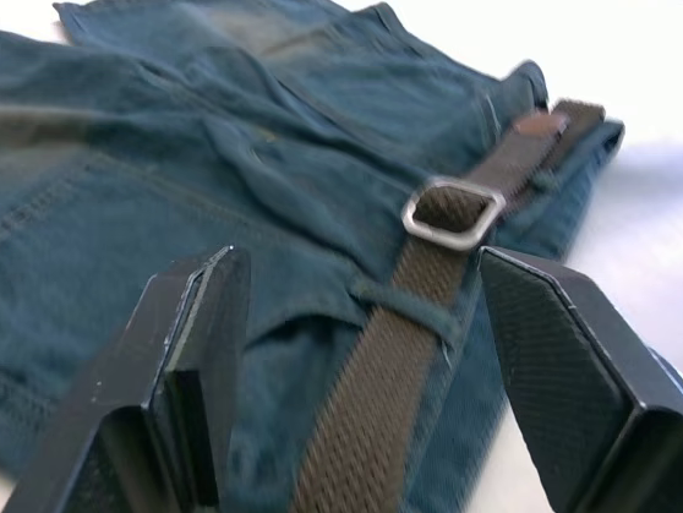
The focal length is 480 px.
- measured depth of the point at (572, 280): 74 mm
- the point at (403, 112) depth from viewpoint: 392 mm
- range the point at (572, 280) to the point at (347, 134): 291 mm
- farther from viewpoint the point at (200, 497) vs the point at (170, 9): the point at (170, 9)
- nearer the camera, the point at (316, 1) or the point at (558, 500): the point at (558, 500)
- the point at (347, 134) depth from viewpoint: 348 mm
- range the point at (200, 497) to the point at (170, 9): 543 mm
